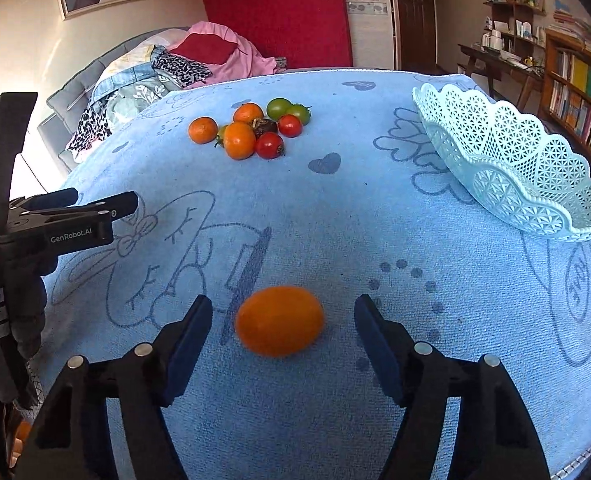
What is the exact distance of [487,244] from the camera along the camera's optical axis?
0.466 feet

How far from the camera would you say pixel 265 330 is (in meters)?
0.11

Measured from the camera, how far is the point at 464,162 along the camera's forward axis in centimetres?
12.0

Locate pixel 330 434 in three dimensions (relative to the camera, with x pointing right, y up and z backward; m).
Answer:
(0.018, -0.094, -0.095)

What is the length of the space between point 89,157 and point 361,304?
55.2 cm

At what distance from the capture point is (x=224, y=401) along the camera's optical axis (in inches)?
4.35

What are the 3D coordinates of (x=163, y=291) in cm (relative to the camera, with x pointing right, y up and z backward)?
(-9.4, -3.7, -16.2)

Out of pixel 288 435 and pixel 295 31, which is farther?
pixel 295 31

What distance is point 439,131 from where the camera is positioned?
0.420 feet

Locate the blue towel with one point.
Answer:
(325, 220)

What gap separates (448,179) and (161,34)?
97.20 inches

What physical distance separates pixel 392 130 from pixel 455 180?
0.359ft

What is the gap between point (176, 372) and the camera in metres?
0.07

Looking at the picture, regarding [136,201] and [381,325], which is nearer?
[381,325]

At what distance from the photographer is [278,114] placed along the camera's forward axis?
29.6 cm

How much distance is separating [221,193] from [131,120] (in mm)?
473

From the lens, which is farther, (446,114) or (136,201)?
(446,114)

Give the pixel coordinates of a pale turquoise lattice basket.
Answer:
(510, 171)

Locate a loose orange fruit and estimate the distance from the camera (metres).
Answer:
(280, 321), 0.113 metres

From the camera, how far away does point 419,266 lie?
0.479ft
